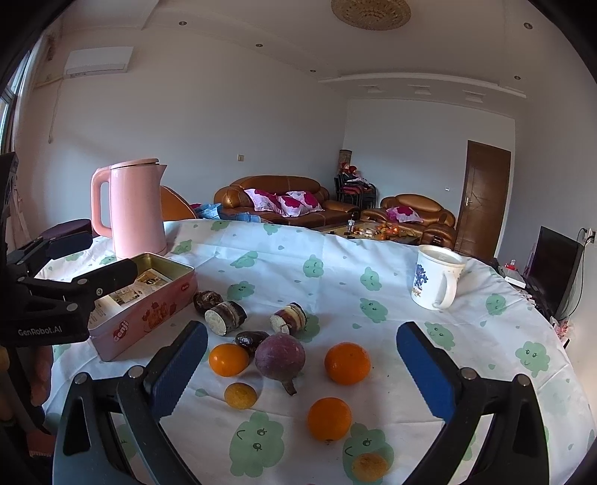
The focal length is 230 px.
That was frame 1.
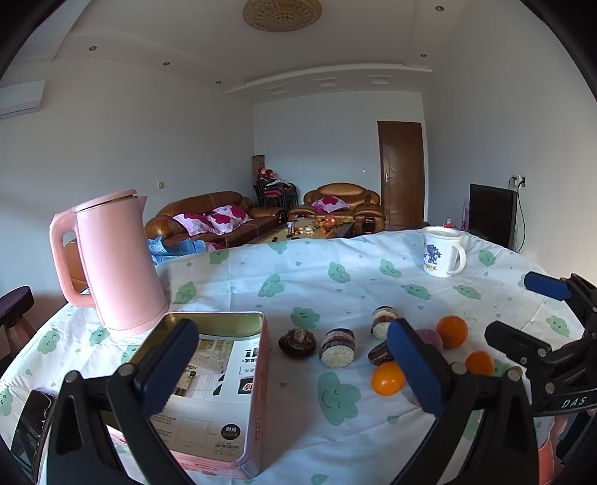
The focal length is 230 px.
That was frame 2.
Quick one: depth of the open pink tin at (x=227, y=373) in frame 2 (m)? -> 0.237 m
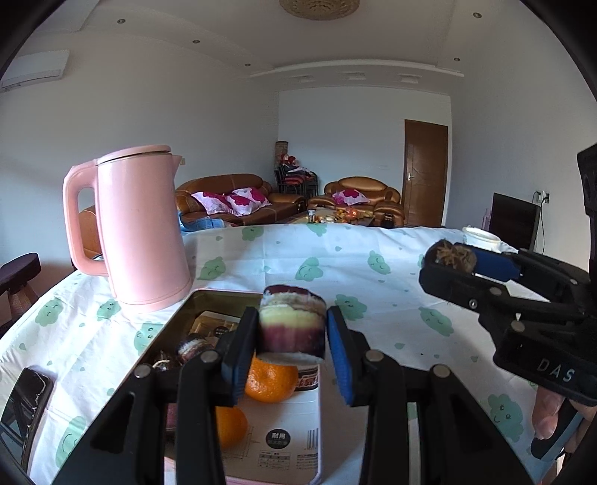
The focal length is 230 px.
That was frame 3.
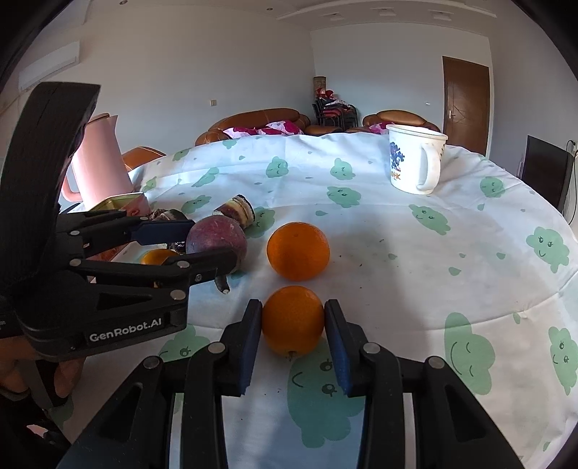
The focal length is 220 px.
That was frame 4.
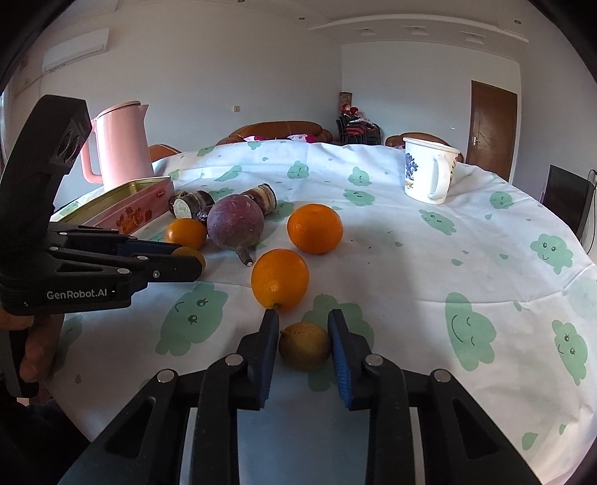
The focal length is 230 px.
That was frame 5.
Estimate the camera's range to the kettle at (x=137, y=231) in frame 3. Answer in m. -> 0.248 m
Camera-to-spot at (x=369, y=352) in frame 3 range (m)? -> 0.078 m
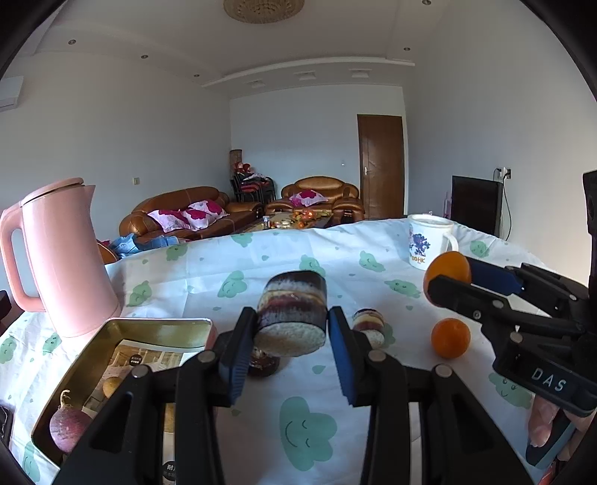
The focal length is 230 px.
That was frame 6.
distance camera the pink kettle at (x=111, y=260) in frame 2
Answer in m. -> 0.267 m
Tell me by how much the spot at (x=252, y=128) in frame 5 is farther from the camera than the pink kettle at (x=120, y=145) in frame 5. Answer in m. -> 2.247 m
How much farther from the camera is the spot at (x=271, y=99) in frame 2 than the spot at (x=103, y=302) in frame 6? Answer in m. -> 3.715 m
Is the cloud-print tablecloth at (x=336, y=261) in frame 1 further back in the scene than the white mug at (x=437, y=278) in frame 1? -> yes
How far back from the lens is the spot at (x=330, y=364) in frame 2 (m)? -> 0.238 m
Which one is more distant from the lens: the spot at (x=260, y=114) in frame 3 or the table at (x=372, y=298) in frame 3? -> the spot at (x=260, y=114) in frame 3
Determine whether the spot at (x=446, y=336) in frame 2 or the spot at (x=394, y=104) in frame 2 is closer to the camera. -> the spot at (x=446, y=336) in frame 2
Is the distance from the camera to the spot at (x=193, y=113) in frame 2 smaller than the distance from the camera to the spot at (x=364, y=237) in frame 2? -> no
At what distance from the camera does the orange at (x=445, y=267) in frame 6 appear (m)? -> 0.127 m
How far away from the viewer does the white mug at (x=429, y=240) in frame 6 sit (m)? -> 0.368 m
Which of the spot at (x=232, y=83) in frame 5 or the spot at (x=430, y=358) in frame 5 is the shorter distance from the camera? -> the spot at (x=430, y=358) in frame 5
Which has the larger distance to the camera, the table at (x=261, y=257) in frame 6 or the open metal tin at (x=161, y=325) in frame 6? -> the table
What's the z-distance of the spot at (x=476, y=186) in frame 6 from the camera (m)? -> 1.215 m
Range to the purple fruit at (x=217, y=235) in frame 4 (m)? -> 0.151 m
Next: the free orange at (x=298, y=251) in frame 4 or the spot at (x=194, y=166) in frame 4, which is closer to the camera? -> the free orange at (x=298, y=251) in frame 4
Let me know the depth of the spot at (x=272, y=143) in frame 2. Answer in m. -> 4.385 m
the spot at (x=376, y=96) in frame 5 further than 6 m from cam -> no
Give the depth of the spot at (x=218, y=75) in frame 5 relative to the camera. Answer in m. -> 2.065 m
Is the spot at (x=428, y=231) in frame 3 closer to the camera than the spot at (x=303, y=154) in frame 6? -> yes
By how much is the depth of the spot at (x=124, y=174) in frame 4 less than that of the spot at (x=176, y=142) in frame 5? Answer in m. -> 1.728 m
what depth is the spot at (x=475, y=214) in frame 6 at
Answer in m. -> 1.268 m
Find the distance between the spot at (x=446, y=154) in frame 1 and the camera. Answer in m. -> 3.234 m
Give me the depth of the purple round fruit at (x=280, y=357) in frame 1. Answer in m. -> 0.191 m
